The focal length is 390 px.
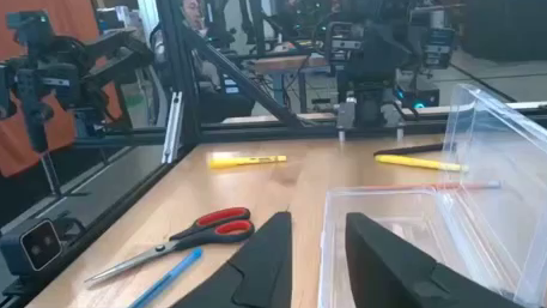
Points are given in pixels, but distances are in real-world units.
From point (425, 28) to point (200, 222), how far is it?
40.9 cm

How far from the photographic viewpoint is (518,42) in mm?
3703

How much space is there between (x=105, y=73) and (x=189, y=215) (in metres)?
0.366

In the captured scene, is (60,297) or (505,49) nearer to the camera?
(60,297)

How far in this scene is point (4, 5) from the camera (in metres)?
1.974

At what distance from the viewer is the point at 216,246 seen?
17.14 inches

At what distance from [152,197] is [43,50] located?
317 millimetres

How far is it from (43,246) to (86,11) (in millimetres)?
2460

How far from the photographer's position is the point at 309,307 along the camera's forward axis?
1.081 feet

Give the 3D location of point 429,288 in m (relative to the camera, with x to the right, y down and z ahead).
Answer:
(0.026, 0.022, 0.063)

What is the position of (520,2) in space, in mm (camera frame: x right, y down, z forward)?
(2328, -1424, 3605)

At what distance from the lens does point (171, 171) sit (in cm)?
67.4

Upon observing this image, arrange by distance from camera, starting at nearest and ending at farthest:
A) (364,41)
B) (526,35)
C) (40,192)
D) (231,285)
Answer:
(231,285), (364,41), (40,192), (526,35)

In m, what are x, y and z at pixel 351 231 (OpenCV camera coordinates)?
(0.019, 0.019, 0.095)

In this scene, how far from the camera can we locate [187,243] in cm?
43.8

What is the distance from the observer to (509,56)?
3763mm

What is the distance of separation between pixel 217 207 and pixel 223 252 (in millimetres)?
110

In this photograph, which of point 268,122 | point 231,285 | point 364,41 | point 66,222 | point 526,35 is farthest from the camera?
point 526,35

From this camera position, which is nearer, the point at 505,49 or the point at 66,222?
the point at 66,222

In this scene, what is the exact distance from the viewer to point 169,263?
414 millimetres

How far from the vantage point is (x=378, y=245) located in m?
0.081

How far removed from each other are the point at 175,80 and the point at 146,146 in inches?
6.77

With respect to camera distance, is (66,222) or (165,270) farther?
(66,222)
